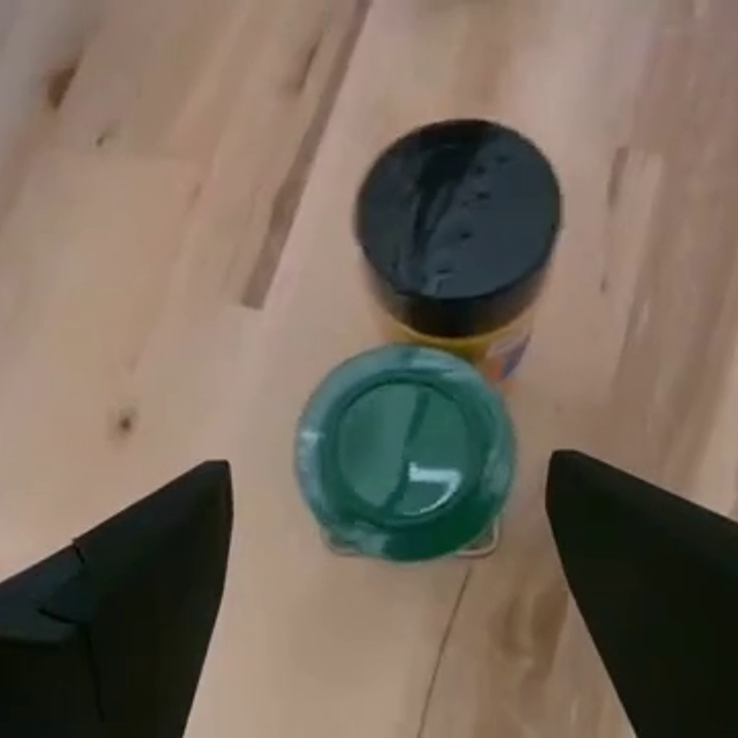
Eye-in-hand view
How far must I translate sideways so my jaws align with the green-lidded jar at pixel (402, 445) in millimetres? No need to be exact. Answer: 5 millimetres to the right.
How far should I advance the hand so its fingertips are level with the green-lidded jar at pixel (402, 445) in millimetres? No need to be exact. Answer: About 26 millimetres.
